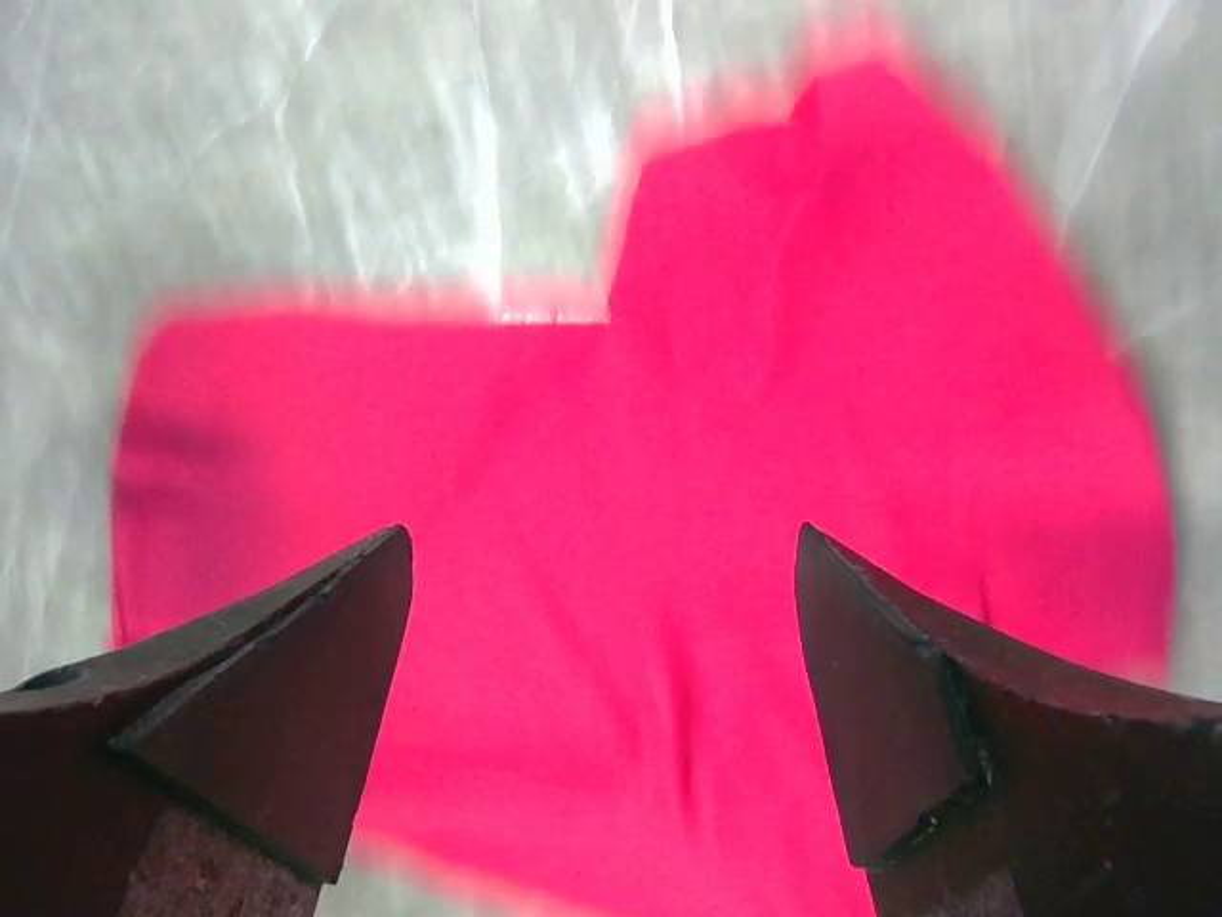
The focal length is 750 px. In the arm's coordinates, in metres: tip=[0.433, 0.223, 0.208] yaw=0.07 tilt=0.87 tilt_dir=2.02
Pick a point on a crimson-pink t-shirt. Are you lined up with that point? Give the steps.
Crimson-pink t-shirt: pixel (764, 381)
Spot straight below the gripper: (792, 463)
Gap right in the picture ~ -0.013 m
Gap up in the picture ~ 0.035 m
Picture right, in the arm's axes = (cos(yaw), sin(yaw)) = (cos(0.07), sin(0.07)) = (0.998, 0.070)
Picture up, in the arm's axes = (-sin(yaw), cos(yaw)) = (-0.070, 0.998)
Move = gap right * picture right + gap up * picture up = -0.013 * (0.998, 0.070) + 0.035 * (-0.070, 0.998) = (-0.015, 0.034) m
New position = tip + move = (0.433, 0.223) + (-0.015, 0.034) = (0.418, 0.257) m
Distance to move = sqrt((-0.015)**2 + 0.034**2) = 0.037 m
Lined up (within 0.02 m)? 0.037 >= 0.02, so no
